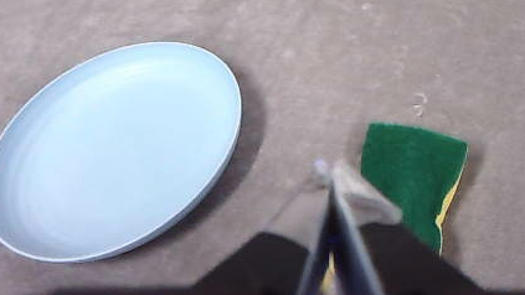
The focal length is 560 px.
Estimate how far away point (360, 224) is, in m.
0.10
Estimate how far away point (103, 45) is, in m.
0.54
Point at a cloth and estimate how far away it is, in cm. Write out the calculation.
Location: (415, 169)
Edge pixels: (359, 172), (455, 197)
Size in pixels = sqrt((455 - 359)^2 + (197 - 172)^2) = 99 px
Physical size: about 6.2 cm
Distance from the camera = focal length * physical size / size in pixels = 560 * 6.2 / 99 = 35.1 cm
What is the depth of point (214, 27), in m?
0.53
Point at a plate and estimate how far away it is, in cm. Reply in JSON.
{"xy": [114, 146], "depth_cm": 44.7}
